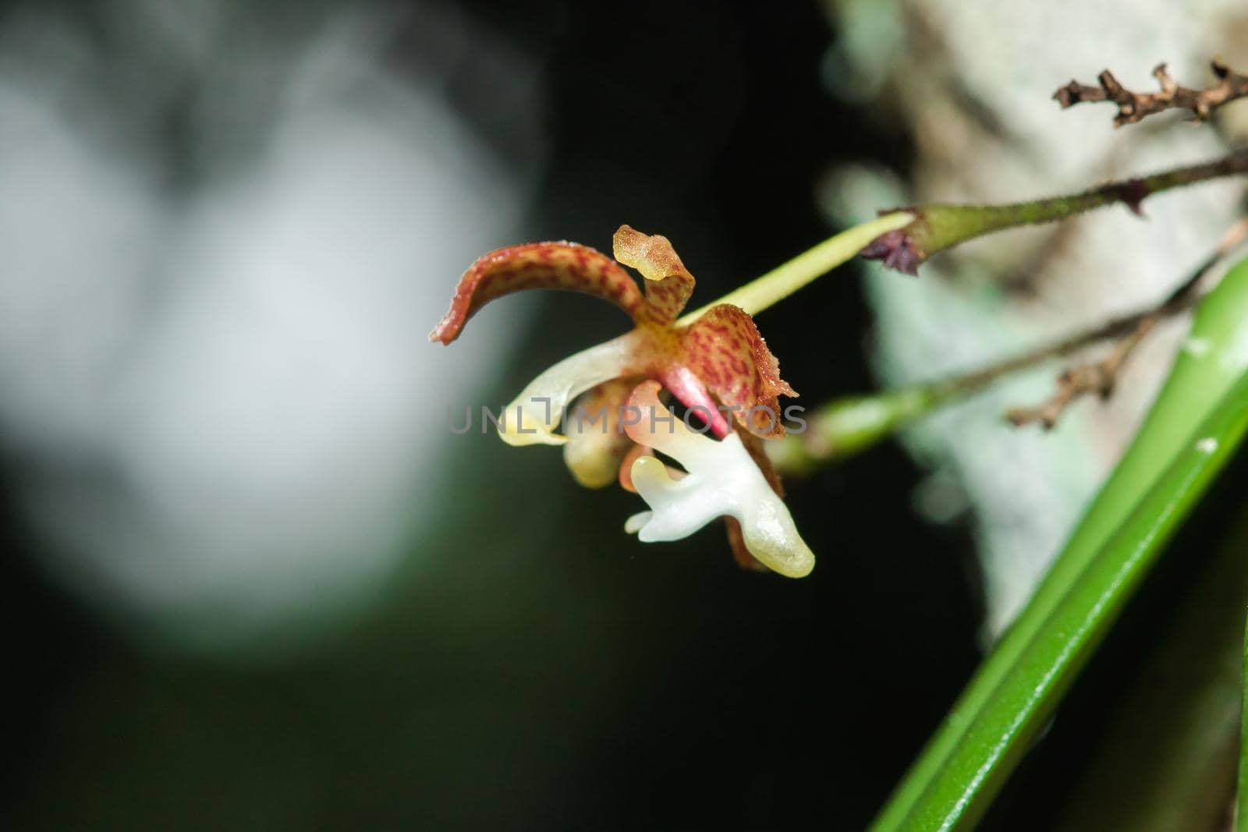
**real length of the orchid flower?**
roughly 1.5 cm

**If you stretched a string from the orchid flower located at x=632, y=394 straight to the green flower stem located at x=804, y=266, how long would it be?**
roughly 0.8 cm

